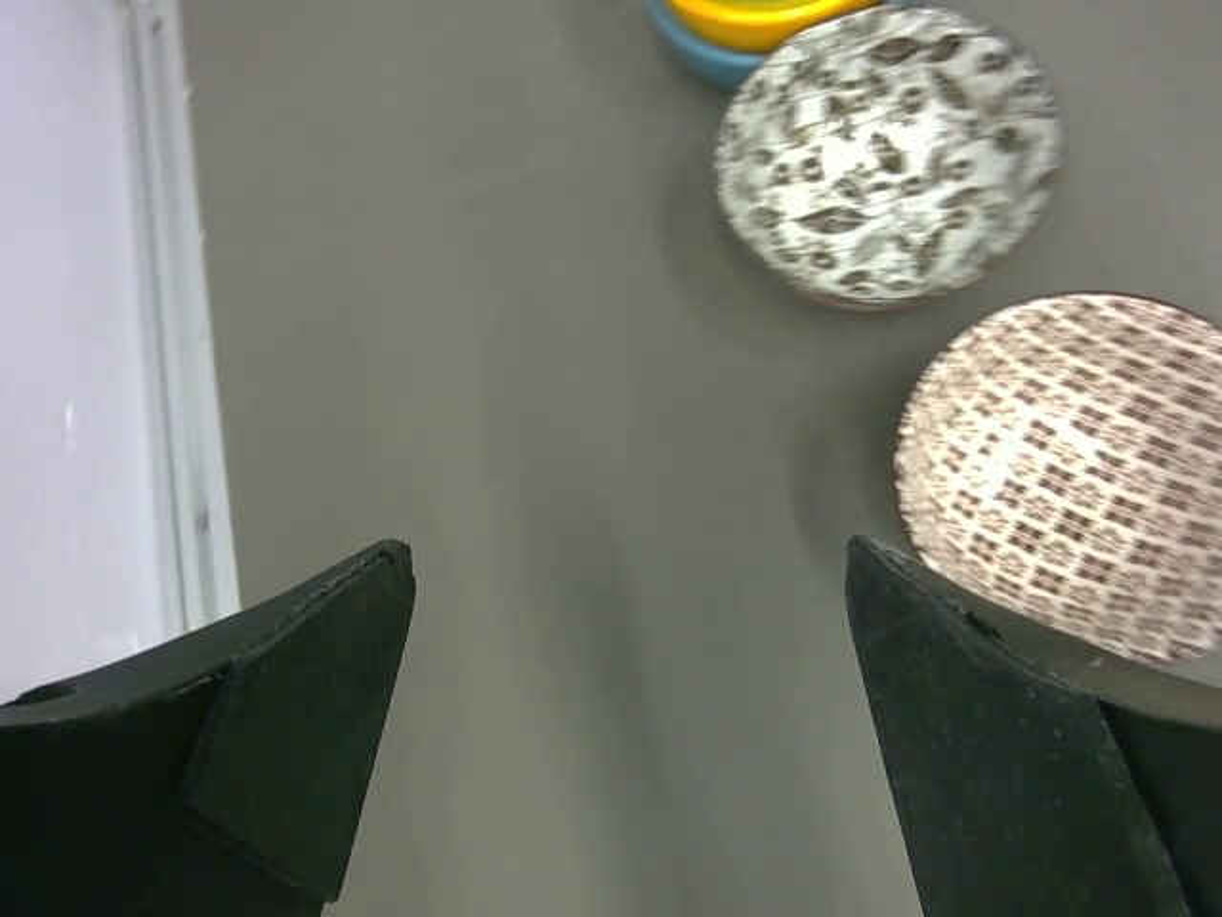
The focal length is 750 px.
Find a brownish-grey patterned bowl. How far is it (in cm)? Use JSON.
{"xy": [888, 148], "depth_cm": 30.5}
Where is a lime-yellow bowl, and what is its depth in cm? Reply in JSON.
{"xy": [757, 27], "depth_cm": 28.1}
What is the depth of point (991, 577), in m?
0.233
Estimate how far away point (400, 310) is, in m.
0.358
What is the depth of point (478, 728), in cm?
31.3
